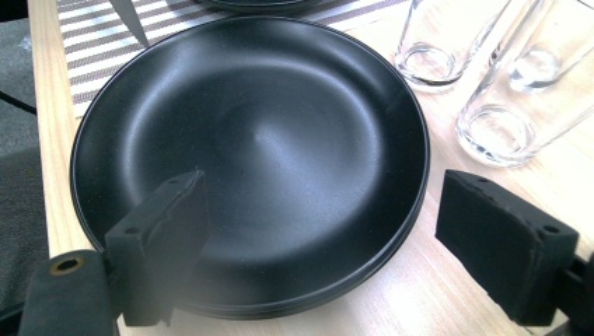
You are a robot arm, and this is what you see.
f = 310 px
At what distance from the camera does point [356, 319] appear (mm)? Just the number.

164

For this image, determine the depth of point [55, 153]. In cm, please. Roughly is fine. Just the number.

22

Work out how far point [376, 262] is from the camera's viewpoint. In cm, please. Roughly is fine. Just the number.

14

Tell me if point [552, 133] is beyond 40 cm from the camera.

nope

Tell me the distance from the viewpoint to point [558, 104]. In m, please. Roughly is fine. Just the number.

0.16

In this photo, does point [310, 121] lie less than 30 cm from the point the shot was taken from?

yep

